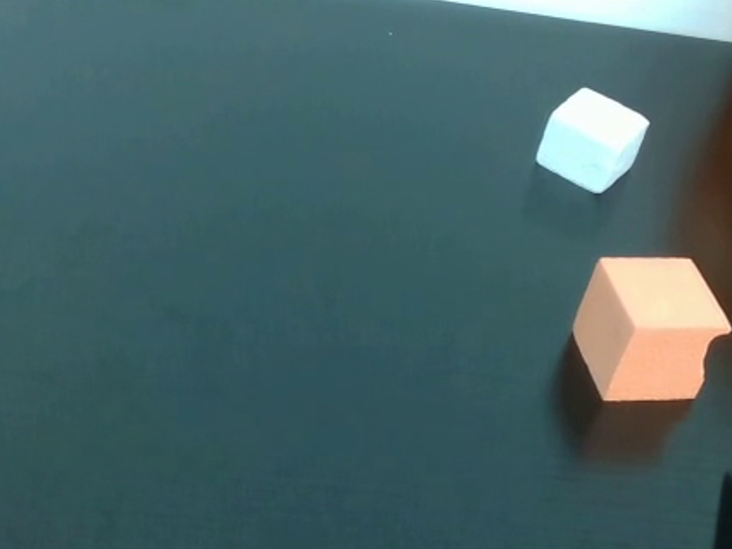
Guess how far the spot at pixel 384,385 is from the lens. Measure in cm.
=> 36.5 cm
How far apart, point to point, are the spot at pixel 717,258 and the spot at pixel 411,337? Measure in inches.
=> 6.2 in
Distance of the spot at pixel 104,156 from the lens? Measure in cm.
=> 44.2 cm
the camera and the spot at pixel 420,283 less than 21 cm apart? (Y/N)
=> N
